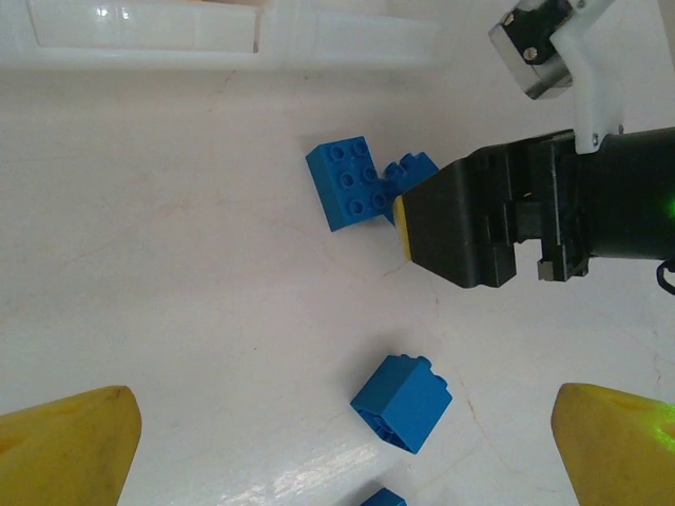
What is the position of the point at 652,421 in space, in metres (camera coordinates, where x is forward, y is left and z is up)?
(0.071, -0.054, -0.029)

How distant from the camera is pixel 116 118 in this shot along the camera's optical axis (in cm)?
19.9

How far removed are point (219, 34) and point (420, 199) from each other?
12.1 centimetres

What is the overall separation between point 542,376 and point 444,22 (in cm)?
26.1

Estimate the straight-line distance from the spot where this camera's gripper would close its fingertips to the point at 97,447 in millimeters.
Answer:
50

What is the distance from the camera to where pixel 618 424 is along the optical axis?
0.073 meters

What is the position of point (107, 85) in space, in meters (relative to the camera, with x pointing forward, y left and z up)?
(0.200, 0.112, 0.081)

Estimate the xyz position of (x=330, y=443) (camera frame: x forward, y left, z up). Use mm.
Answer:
(227, 4, -105)

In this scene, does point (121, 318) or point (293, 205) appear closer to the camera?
point (121, 318)

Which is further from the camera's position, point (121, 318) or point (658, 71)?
point (658, 71)

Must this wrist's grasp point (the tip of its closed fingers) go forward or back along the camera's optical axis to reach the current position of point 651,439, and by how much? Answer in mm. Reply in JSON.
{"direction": "back", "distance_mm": 28}

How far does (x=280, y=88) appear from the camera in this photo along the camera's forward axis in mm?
244

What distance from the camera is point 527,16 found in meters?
0.177

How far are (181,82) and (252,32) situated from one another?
4.9 centimetres

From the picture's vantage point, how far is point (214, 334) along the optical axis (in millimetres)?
206

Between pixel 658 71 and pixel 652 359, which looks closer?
pixel 652 359

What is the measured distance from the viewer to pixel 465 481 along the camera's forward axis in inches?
10.48

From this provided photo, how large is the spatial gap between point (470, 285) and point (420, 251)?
31 millimetres

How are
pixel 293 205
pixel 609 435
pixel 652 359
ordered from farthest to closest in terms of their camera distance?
pixel 652 359, pixel 293 205, pixel 609 435

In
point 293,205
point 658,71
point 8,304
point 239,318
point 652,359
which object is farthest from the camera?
point 658,71

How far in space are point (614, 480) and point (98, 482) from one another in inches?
3.83

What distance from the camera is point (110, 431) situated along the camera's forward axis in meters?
0.084

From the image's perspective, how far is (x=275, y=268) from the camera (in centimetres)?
22.7

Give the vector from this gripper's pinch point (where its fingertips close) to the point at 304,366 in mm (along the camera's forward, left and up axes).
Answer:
(133, 20, -27)

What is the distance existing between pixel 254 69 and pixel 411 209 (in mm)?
106

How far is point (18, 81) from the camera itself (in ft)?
0.599

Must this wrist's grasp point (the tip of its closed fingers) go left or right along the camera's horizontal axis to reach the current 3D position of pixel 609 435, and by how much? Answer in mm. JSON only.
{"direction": "right", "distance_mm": 48}
